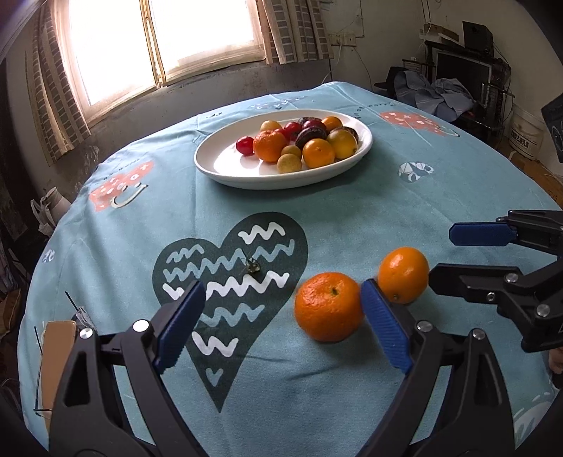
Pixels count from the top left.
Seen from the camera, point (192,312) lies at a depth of 0.092 m.
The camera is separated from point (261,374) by 0.109 m.
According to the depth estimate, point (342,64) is 0.975 m from the camera.
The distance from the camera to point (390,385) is 0.090 m.
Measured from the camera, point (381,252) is 0.163 m away.
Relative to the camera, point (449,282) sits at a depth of 0.085 m.
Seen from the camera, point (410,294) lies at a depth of 0.115 m.
